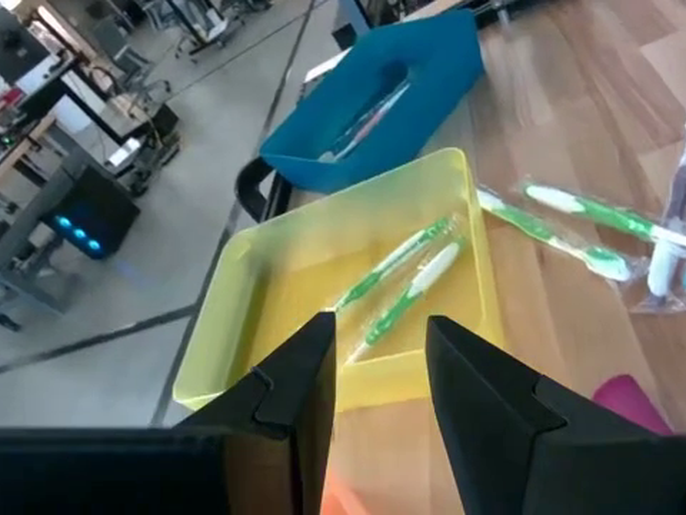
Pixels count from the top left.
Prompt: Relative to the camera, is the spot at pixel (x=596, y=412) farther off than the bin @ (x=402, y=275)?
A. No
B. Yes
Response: A

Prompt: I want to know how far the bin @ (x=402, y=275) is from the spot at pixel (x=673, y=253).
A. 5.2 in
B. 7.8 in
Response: B

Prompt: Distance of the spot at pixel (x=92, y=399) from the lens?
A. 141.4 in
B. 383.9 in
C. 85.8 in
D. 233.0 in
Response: C

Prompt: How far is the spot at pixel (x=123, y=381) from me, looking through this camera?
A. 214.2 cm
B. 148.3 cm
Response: A

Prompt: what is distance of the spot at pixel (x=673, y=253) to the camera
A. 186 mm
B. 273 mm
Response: B

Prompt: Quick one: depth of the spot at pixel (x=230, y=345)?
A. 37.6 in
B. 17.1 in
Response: B

